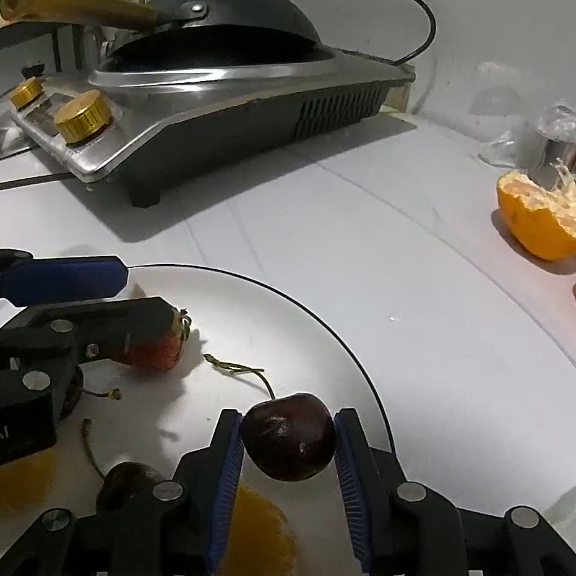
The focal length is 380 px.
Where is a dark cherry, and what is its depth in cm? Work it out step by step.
Pixel: (289, 438)
Edge pixels: (279, 398), (301, 481)
Size in the image = √((301 - 279)² + (481 - 398)²) = 86 px
Actual size ≈ 2.6 cm
Depth = focal length · actual size / size in the image = 380 · 2.6 / 86 = 11.5 cm
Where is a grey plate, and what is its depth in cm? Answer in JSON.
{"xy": [281, 336], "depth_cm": 15.9}
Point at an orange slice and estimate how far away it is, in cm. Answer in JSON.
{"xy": [255, 558], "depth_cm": 9.9}
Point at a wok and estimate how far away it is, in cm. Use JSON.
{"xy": [236, 16], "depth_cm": 32.1}
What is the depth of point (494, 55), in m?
0.363
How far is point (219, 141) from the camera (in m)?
0.271
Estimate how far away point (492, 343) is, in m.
0.198
